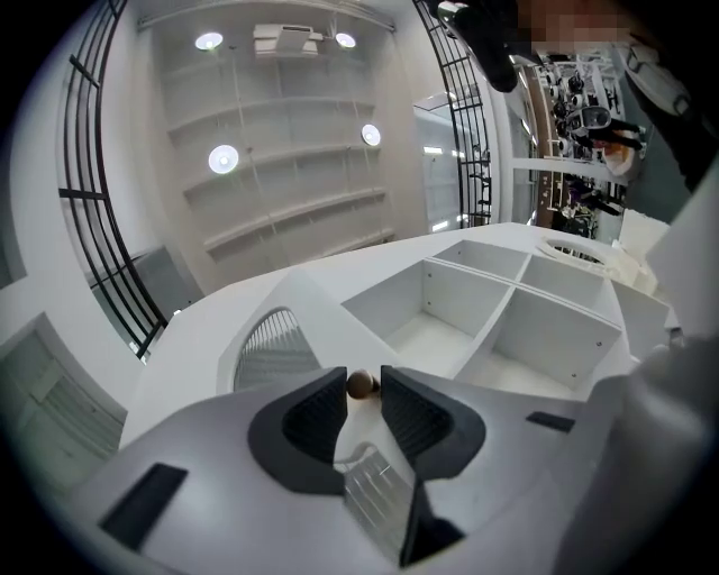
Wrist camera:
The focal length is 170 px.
As far as I can tell, the spot at (367,162) is 13.5 feet from the camera.
Looking through the camera, the spot at (330,206) is about 13.4 feet away.
The spot at (352,133) appears at a camera distance of 11.6 feet.
From the lens, the spot at (347,243) is about 15.4 feet away.
Of the two, the spot at (354,192) and the spot at (248,212), the farther is the spot at (354,192).
